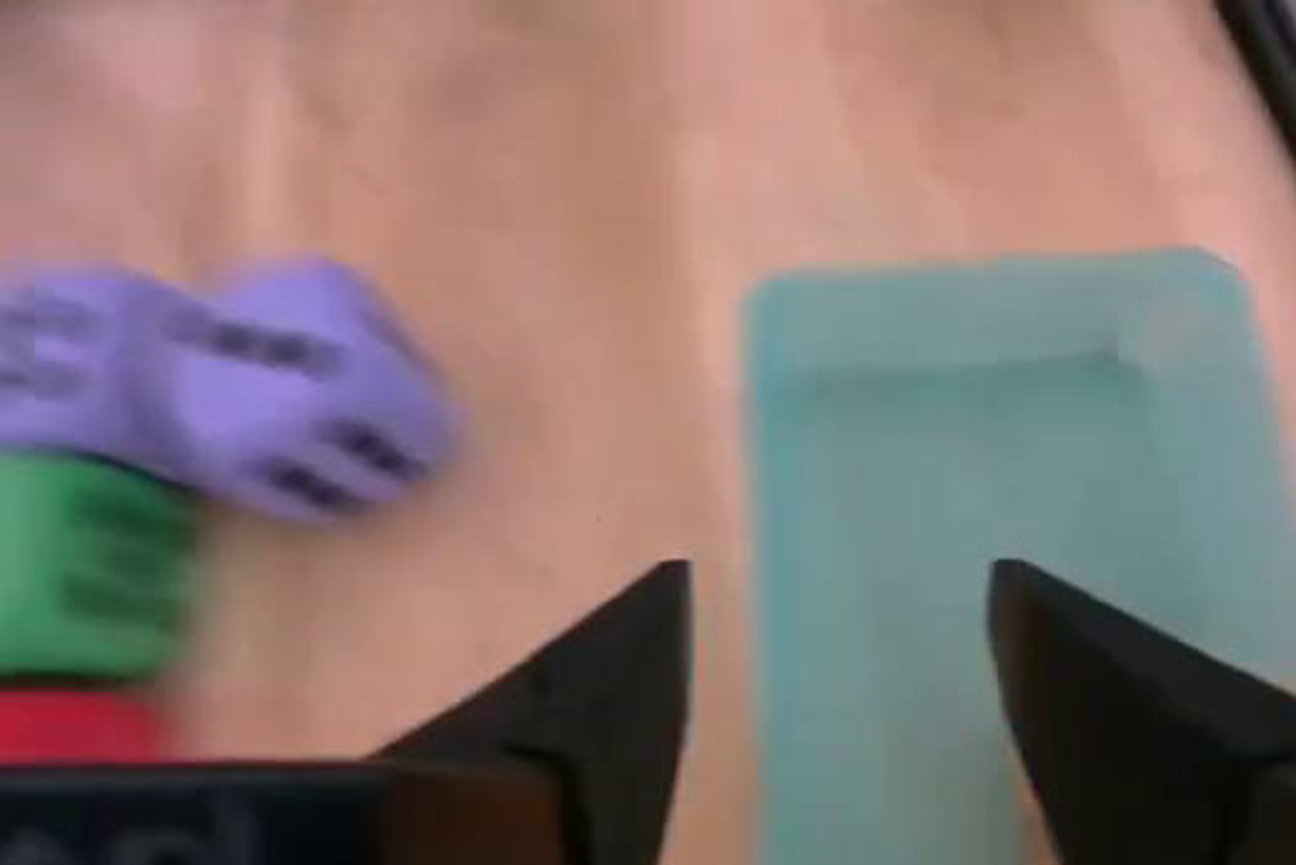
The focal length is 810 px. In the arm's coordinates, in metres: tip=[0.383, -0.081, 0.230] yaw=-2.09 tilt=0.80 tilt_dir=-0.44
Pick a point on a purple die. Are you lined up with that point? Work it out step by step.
Purple die: at (314, 412)
Where the gripper would land if it went straight down: (834, 745)
Gap right in the picture ≈ -0.183 m
Gap up in the picture ≈ 0.106 m
Picture right, in the arm's axes = (cos(yaw), sin(yaw)) = (cos(-2.09), sin(-2.09)) = (-0.496, -0.868)
Picture up, in the arm's axes = (-sin(yaw), cos(yaw)) = (0.868, -0.496)
Move = gap right · picture right + gap up · picture up = -0.183 · (-0.496, -0.868) + 0.106 · (0.868, -0.496) = (0.183, 0.106) m
Goal = tip + move = (0.383, -0.081) + (0.183, 0.106) = (0.566, 0.025) m
Length of the move = √(0.183² + 0.106²) = 0.211 m
Lined up (within 0.02 m)? 0.211 ≥ 0.02, so no
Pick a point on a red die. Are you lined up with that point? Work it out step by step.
Red die: at (18, 725)
Where the gripper would land if it went straight down: (834, 745)
Gap right in the picture ≈ -0.276 m
Gap up in the picture ≈ 0.001 m
Picture right, in the arm's axes = (cos(yaw), sin(yaw)) = (cos(-2.09), sin(-2.09)) = (-0.496, -0.868)
Picture up, in the arm's axes = (-sin(yaw), cos(yaw)) = (0.868, -0.496)
Move = gap right · picture right + gap up · picture up = -0.276 · (-0.496, -0.868) + 0.001 · (0.868, -0.496) = (0.138, 0.239) m
Goal = tip + move = (0.383, -0.081) + (0.138, 0.239) = (0.521, 0.158) m
Length of the move = √(0.138² + 0.239²) = 0.276 m
Lined up (within 0.02 m)? 0.276 ≥ 0.02, so no
